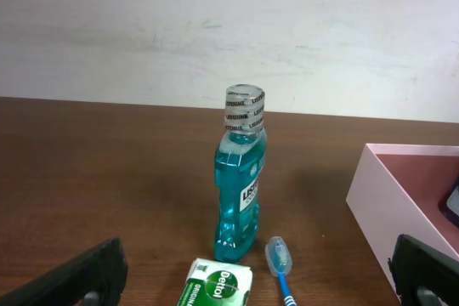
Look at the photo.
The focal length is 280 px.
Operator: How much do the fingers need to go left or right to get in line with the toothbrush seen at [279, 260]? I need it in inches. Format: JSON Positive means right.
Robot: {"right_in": 0.7}
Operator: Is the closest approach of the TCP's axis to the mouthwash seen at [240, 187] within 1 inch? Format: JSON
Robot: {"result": false}
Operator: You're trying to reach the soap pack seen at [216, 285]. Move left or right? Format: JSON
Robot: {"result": "left"}
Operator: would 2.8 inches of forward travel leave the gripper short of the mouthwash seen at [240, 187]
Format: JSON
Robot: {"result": true}
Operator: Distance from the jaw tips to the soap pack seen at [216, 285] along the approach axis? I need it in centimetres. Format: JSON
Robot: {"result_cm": 8.5}
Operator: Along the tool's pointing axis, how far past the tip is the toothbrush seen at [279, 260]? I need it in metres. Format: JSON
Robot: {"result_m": 0.126}
